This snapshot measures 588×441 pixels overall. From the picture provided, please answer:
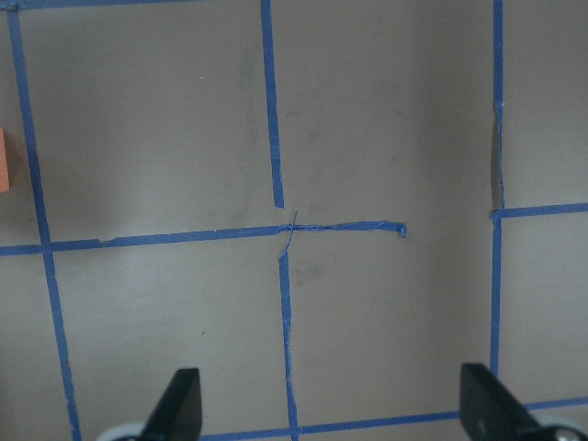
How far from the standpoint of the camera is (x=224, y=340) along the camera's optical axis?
470 mm

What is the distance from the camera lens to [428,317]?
0.481m

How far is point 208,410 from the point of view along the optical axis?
0.483 m

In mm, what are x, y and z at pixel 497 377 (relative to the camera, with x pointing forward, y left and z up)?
(499, -233, -188)

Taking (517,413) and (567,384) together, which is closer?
(517,413)

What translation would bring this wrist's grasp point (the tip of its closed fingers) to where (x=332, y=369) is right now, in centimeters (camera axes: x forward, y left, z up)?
(32.5, -2.6, -11.4)

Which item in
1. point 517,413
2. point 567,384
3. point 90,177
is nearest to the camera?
point 517,413

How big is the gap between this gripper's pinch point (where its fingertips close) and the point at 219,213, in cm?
30.9

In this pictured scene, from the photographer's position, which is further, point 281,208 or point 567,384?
point 567,384

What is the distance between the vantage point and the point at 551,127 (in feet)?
1.488

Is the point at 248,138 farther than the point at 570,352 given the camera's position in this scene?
No

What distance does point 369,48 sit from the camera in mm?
428

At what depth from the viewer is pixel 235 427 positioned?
0.488m

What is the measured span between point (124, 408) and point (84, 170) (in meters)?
0.267

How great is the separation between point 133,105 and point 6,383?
335 millimetres

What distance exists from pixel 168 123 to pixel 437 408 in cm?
44.1

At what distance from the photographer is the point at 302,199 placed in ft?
1.475

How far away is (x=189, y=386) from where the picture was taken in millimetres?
131

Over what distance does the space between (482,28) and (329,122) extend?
182 mm

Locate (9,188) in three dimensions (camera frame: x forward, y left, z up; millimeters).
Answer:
(425, 291, 29)

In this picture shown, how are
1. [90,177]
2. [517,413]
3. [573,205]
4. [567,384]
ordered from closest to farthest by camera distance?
[517,413], [90,177], [573,205], [567,384]

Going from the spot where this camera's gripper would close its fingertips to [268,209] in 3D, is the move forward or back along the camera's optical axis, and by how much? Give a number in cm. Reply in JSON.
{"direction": "forward", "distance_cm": 28.9}

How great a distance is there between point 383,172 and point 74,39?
0.333 meters

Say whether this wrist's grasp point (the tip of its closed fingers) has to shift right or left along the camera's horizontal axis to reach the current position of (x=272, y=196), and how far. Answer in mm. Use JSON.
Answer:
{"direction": "left", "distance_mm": 39}

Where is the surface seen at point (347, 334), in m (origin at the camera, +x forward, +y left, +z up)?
(0.478, -0.054, -0.132)

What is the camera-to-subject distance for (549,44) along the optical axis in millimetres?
438

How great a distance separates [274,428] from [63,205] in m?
0.338
